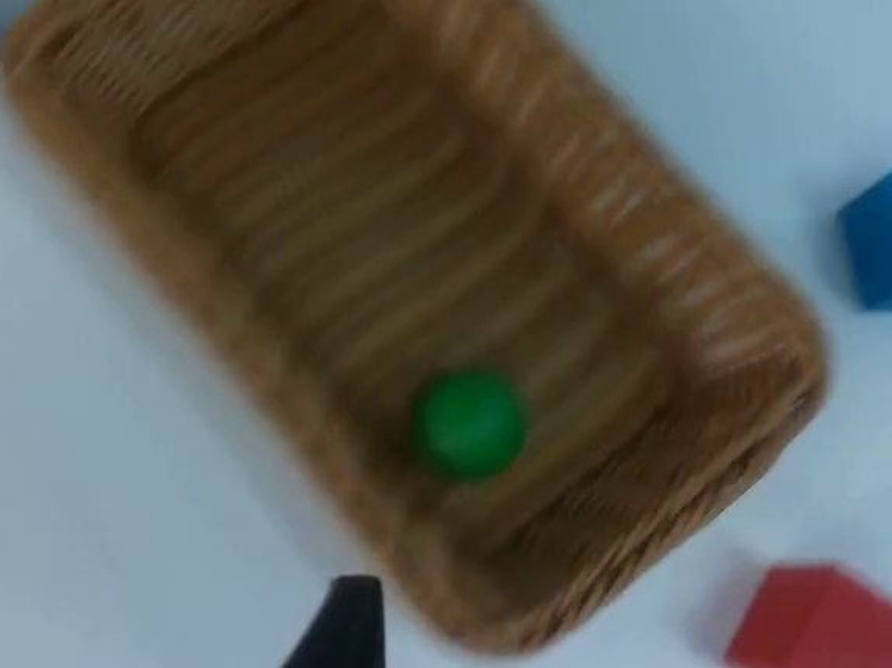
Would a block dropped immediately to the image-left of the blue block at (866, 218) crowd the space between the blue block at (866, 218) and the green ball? yes
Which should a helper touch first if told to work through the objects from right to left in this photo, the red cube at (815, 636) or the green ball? the red cube
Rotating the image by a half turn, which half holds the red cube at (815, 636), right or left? left
